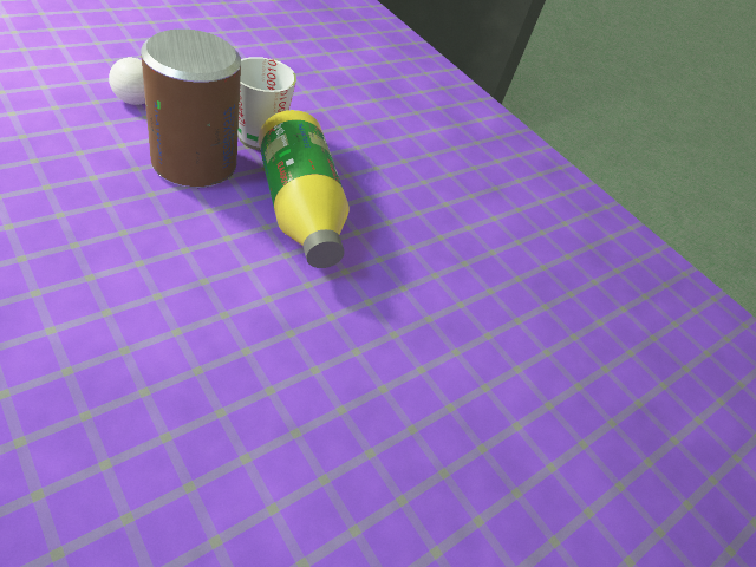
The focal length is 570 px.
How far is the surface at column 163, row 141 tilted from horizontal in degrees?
90°

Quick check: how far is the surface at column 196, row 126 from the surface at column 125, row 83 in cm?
13.4 centimetres

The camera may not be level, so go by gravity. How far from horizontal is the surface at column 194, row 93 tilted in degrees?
90°

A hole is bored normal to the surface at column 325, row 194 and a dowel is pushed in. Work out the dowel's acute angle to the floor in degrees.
59°

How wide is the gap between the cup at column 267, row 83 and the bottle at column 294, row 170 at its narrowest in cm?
1.3 centimetres

